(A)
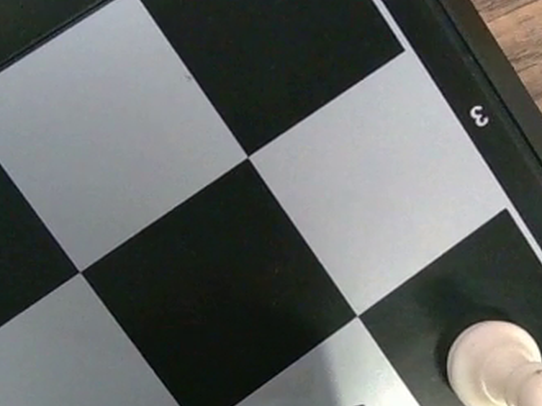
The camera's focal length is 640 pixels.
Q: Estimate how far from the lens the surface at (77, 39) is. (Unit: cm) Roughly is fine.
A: 10 centimeters
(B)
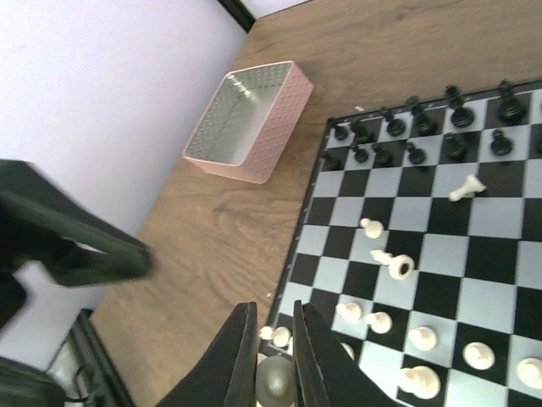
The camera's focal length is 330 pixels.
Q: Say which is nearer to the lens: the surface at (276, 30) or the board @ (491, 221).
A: the board @ (491, 221)
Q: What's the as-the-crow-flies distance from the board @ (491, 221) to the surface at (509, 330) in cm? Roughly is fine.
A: 8 centimeters
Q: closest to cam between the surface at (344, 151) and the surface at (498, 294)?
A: the surface at (498, 294)
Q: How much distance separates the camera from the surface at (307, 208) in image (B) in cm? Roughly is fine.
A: 37 centimeters
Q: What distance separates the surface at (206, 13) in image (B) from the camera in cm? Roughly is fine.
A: 72 centimeters
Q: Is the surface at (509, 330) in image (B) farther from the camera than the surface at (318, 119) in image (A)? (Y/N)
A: Y
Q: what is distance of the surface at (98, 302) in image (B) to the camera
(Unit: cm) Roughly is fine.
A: 68 centimeters
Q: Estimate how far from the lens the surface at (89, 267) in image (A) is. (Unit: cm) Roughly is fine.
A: 10 centimeters
